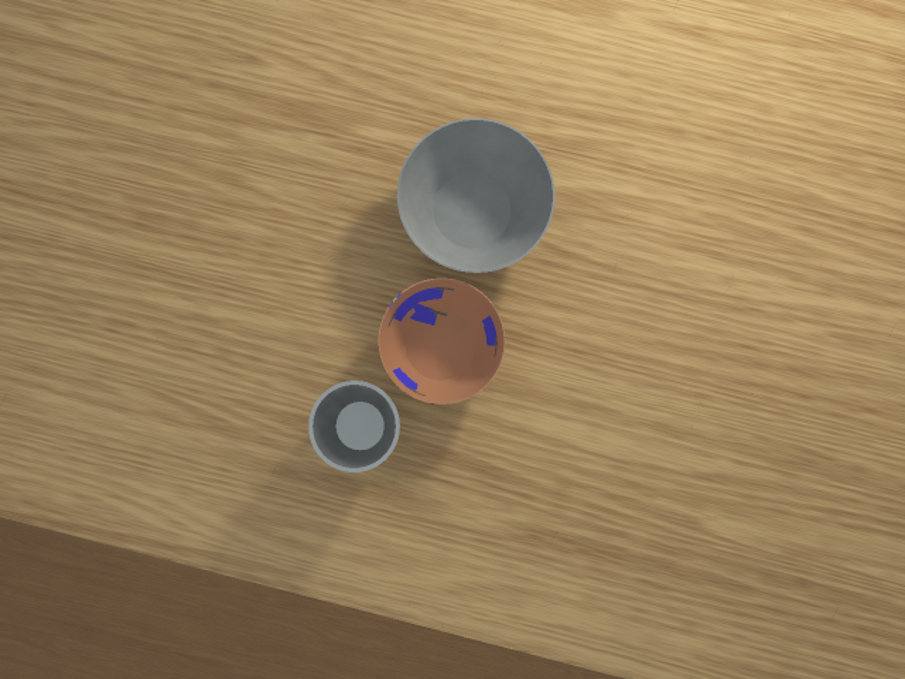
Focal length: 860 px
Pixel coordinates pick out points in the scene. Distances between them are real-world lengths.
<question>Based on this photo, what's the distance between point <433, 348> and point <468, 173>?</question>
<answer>~15.4 cm</answer>
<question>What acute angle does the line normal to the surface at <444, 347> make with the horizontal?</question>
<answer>~90°</answer>
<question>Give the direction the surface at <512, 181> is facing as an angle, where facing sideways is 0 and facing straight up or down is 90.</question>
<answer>~37°</answer>
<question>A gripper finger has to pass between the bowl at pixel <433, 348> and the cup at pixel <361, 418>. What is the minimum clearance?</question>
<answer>~1.1 cm</answer>
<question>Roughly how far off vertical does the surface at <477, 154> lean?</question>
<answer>~35°</answer>
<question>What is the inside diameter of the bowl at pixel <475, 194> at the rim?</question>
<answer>~12.2 cm</answer>
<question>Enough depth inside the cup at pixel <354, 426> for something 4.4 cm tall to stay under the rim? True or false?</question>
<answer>true</answer>
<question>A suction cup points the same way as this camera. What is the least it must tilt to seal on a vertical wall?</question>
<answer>~84°</answer>
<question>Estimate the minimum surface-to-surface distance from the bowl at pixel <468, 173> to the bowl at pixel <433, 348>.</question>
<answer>~0.8 cm</answer>
